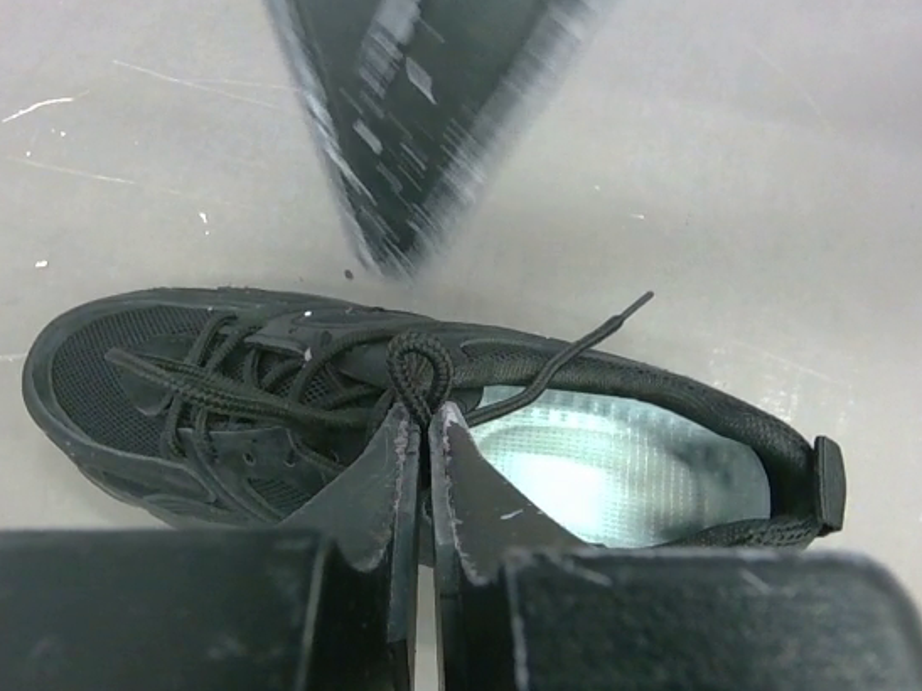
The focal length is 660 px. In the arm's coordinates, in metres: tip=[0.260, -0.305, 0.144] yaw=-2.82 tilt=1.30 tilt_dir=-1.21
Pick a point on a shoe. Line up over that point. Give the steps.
Shoe: at (208, 405)
Where the gripper would land: (468, 512)
Error right in the image ≈ -0.069 m
Error up in the image ≈ 0.017 m
Image right, in the arm's axes = (cos(yaw), sin(yaw)) = (cos(-2.82), sin(-2.82)) = (-0.949, -0.316)
Image up, in the arm's axes = (-sin(yaw), cos(yaw)) = (0.316, -0.949)
Move = error right × image right + error up × image up = -0.069 × (-0.949, -0.316) + 0.017 × (0.316, -0.949) = (0.071, 0.006) m
New position = tip + move = (0.260, -0.305) + (0.071, 0.006) = (0.331, -0.299) m
Length of the move = √(0.071² + 0.006²) = 0.071 m
Already lined up (within 0.02 m)? 0.071 ≥ 0.02, so no
